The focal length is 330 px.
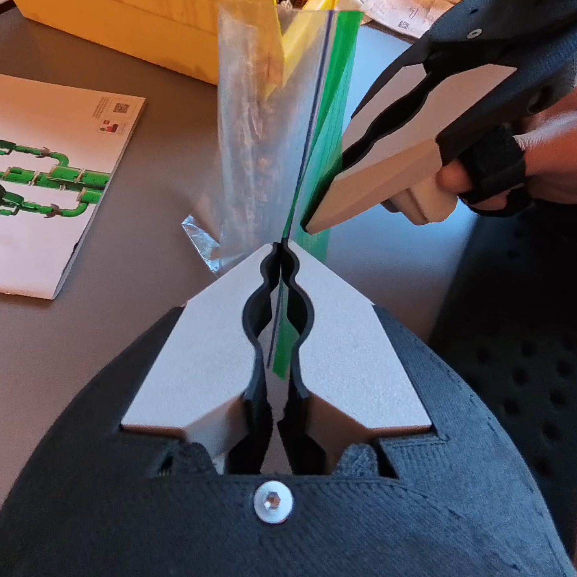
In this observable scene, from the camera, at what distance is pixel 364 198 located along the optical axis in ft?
0.471

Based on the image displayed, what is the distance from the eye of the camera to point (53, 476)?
0.058 m

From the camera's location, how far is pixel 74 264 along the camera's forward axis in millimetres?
221

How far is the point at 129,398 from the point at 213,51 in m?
0.303

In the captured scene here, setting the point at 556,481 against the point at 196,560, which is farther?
the point at 556,481

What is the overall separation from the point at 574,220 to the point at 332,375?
0.247 meters

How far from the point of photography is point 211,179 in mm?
262

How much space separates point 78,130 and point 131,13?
10.9 centimetres

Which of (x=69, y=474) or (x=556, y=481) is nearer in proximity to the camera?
(x=69, y=474)

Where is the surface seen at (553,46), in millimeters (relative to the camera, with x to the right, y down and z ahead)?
(99, -92, 121)

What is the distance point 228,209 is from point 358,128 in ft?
0.252

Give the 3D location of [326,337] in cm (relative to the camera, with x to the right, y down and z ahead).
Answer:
(1.0, 1.2, 8.6)

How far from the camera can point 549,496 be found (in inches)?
7.11

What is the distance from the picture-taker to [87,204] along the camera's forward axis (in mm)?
238

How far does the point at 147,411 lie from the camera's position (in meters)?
0.068

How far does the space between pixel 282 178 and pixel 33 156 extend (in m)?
0.235

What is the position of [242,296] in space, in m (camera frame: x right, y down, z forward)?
(-0.014, 0.002, 0.100)

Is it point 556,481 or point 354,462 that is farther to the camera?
point 556,481

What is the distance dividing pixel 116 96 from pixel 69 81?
0.048 metres

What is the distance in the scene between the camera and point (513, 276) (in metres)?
0.234

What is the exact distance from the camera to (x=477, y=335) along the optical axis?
0.701ft
